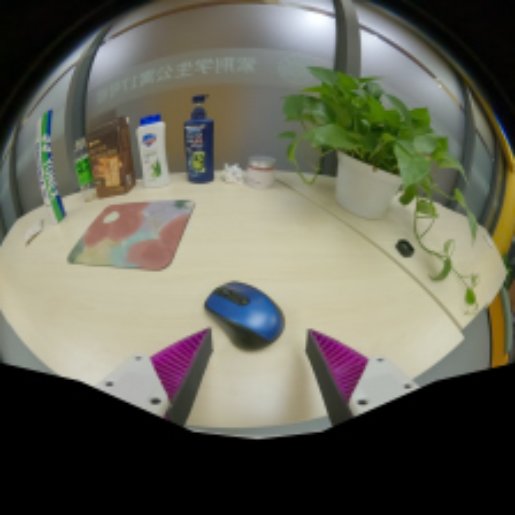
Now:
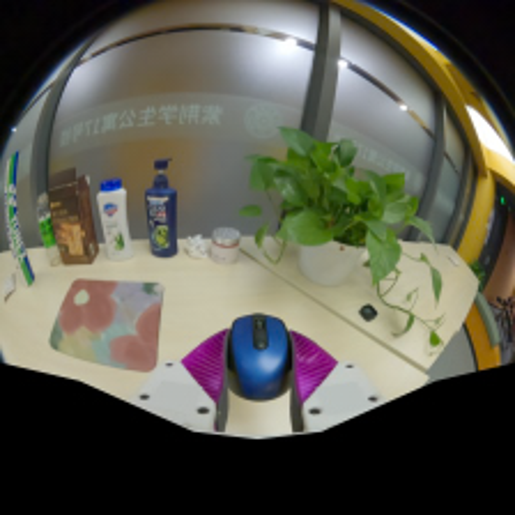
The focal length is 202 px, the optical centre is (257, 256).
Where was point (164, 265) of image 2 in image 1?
[199, 188]
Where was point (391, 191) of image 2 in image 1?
[420, 125]
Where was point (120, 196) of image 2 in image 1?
[159, 128]
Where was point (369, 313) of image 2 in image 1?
[405, 250]
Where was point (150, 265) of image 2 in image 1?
[185, 189]
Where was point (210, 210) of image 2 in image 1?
[249, 148]
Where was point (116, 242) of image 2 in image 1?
[153, 170]
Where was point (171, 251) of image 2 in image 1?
[207, 177]
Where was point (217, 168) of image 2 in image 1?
[254, 109]
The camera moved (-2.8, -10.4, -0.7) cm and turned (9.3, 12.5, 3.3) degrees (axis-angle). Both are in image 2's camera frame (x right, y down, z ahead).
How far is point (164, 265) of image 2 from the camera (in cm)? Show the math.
Same point in image 1: (199, 188)
Lens distortion: too large to triangulate
Estimated depth ≈ 45.0 cm
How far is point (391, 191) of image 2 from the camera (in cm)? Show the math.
Same point in image 1: (420, 125)
Lens distortion: too large to triangulate
Estimated depth ≈ 35.0 cm
